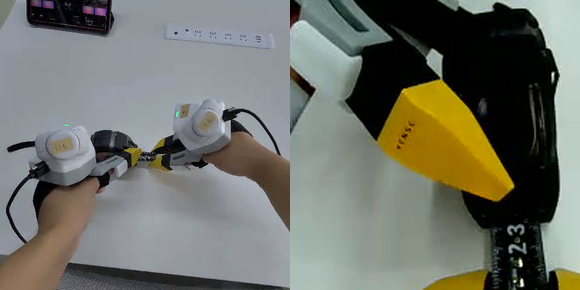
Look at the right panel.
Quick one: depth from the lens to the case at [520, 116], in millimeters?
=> 115 millimeters
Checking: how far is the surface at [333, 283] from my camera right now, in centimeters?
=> 16.0 centimeters
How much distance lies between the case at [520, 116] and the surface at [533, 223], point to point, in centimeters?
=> 5.0 centimeters
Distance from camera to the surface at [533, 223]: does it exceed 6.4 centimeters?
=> yes
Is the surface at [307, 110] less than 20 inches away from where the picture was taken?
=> yes
